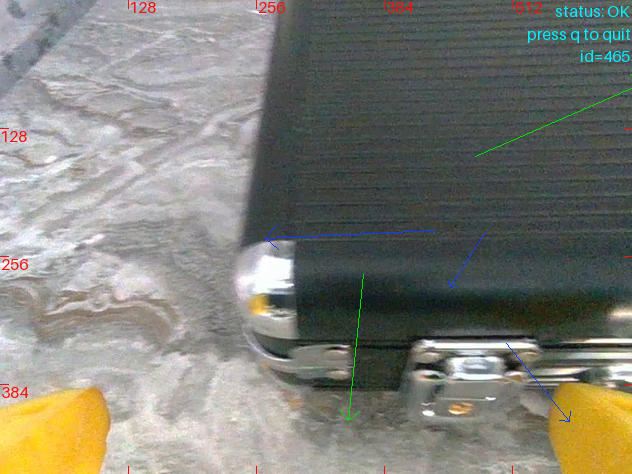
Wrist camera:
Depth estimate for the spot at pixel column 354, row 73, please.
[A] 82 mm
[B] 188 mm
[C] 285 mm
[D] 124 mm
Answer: [D]
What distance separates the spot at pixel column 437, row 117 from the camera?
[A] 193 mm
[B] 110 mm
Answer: [B]
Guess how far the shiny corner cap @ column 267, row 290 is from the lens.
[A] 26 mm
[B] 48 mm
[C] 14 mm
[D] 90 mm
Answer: [D]
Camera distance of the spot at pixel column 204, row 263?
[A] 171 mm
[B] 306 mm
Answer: [A]
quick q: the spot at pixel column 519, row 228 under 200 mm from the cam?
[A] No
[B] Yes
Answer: [B]
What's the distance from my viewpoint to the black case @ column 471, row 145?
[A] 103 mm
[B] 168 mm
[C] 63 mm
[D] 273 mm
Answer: [A]
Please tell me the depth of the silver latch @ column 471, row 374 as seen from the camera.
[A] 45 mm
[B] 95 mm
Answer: [B]
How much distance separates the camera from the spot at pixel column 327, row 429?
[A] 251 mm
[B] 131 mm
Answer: [B]
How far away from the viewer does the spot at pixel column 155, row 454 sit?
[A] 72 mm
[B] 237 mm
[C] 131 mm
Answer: [C]
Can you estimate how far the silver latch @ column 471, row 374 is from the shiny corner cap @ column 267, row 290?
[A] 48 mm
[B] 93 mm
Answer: [A]
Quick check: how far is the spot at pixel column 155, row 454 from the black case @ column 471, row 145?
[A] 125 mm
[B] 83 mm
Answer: [A]
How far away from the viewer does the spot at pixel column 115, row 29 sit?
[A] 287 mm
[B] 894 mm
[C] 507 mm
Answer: [A]
